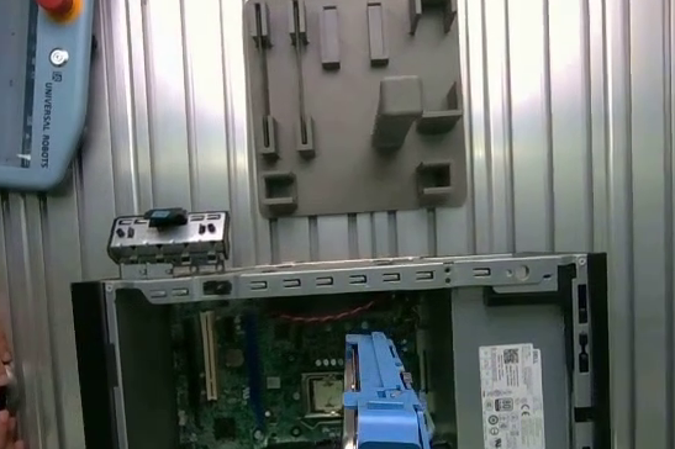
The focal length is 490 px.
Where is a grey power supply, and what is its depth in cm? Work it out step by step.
Location: (512, 395)
Edge pixels: (456, 383), (566, 378)
Span in the image = √((566 − 456)² + (383 − 378)²) = 110 px
Physical span ≈ 7.7 cm
Distance = focal length × physical span / span in the image = 490 × 7.7 / 110 = 34.3 cm
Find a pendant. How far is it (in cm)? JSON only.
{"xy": [10, 74], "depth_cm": 46.0}
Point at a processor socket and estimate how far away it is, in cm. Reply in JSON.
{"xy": [323, 395], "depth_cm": 48.2}
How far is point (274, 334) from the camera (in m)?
0.483
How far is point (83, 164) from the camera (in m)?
0.497
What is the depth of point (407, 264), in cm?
32.4
